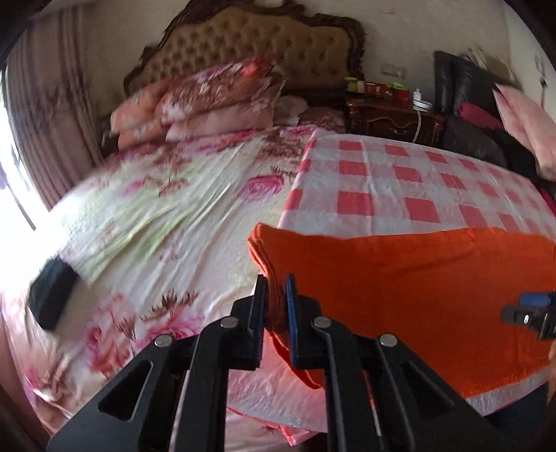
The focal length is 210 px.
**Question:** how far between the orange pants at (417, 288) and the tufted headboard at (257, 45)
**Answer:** 1.57 metres

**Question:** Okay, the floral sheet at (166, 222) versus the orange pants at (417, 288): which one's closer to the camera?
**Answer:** the orange pants

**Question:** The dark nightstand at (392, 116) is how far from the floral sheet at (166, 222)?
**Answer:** 1.10 metres

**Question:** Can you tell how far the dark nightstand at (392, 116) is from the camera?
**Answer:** 0.87 metres

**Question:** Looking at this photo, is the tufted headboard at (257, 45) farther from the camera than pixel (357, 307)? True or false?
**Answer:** true

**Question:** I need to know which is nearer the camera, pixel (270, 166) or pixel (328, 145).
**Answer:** pixel (328, 145)

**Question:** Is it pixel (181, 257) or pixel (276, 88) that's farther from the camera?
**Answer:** pixel (276, 88)

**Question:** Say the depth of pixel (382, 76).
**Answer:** 1.04 metres

